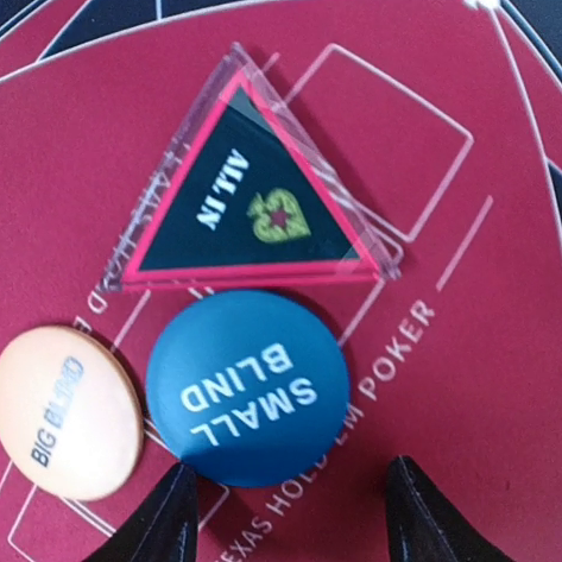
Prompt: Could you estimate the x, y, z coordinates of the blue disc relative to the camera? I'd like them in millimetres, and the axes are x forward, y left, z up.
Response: (92, 9, -27)

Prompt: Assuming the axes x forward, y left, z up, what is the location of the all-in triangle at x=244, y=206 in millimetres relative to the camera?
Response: (94, 10, 16)

